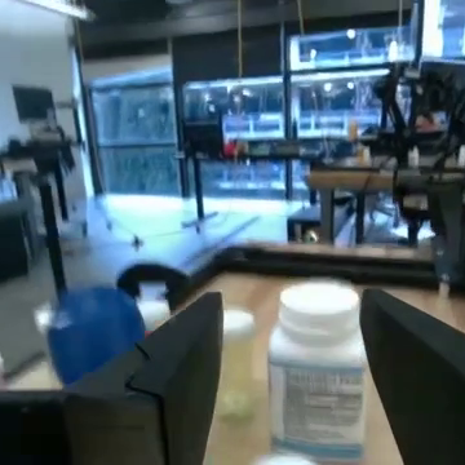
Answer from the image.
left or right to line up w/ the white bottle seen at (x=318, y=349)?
right
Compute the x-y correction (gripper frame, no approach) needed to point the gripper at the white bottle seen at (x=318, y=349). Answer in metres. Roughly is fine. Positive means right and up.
[0.02, -0.06]
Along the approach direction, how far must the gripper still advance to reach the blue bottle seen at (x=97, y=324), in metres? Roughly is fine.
0.05
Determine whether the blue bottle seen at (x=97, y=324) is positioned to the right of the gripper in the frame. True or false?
False.
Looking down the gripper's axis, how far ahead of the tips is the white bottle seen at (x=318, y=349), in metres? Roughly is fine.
0.07
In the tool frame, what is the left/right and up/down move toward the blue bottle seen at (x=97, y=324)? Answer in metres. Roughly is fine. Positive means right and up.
[-0.07, -0.04]
